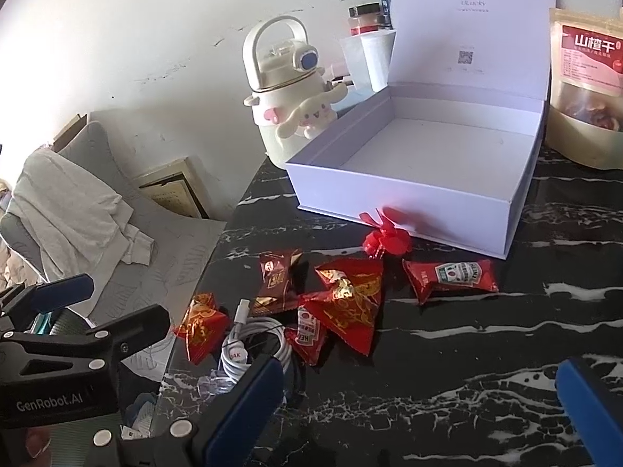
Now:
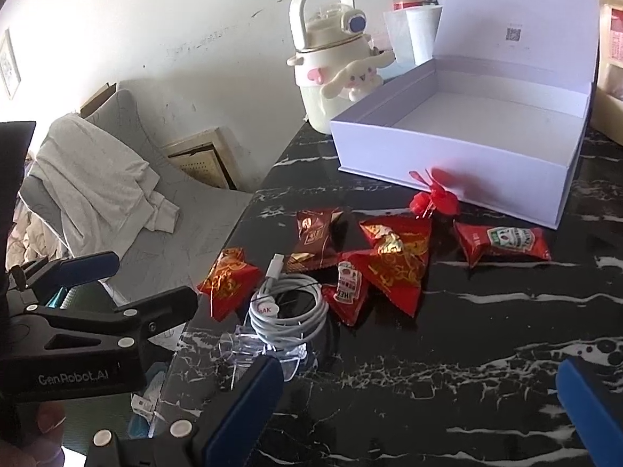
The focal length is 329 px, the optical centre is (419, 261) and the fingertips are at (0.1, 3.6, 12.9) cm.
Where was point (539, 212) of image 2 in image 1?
[487, 244]
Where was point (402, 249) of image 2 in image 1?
[353, 294]
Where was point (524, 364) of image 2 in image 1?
[472, 394]
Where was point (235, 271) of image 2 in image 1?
[206, 319]
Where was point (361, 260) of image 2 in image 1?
[316, 306]
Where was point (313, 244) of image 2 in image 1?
[275, 288]
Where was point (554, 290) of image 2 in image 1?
[502, 321]
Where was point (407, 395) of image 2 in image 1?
[367, 427]
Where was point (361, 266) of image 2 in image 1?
[317, 312]
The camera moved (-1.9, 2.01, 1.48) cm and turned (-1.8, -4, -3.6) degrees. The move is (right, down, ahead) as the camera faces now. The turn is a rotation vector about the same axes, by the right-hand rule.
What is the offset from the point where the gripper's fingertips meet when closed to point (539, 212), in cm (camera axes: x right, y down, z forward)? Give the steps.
In image 1: (487, 244)
Lens distortion: too large to triangulate
Depth by eye ≈ 23.9 cm
Right of the camera ≈ 9.3 cm
Down from the camera ≈ -3.7 cm
Offset = (right, down, depth) − fingertips = (9.3, -3.7, 23.9) − (0.1, 3.6, 12.9) = (9.2, -7.3, 11.0) cm
Between the fingers? no
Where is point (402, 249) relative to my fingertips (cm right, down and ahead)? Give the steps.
In image 1: (353, 294)
Lens distortion: small
Without the rotation = (353, 294) rotated by (1.8, 4, 3.6) degrees = (375, 280)
Disparity in y = 280 − 249 = 31 px
Pixels from centre = 280 − 261 = 19 px
Depth = (focal length × move down − pixels from centre × move ahead) ÷ disparity = (329 × 2.01 − 19 × 1.48) ÷ 31 = (661.29 − 28.12) ÷ 31 = 633.17 ÷ 31 = 20.4 cm
Right of the camera = (x − centre x) × depth ÷ focal length = (402 − 419) × 20.4 ÷ 329 = -1.1 cm
Down from the camera = (y − centre y) × depth ÷ focal length = (249 − 261) × 20.4 ÷ 329 = -0.7 cm
Offset = (right, down, depth) − fingertips = (-1.1, -0.7, 20.4) − (0.1, 3.6, 12.9) = (-1.2, -4.3, 7.5) cm
Between the fingers? no
